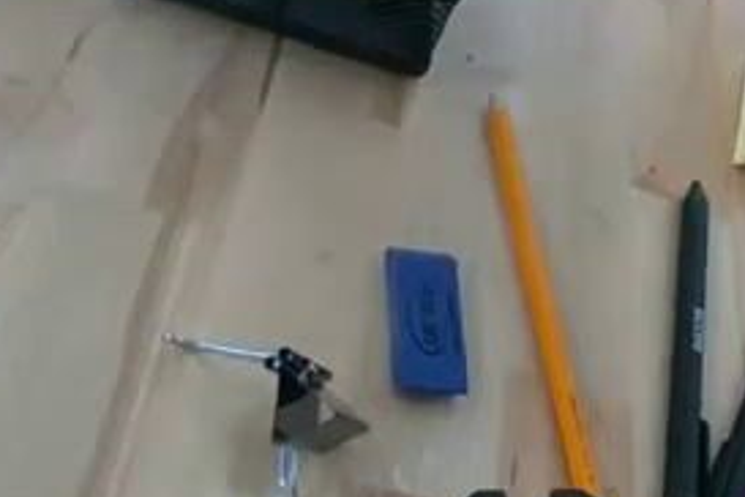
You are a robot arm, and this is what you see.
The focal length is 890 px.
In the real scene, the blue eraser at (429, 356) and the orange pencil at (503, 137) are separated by ten centimetres, point to point.
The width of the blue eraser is two centimetres.
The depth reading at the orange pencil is thirty-one centimetres.
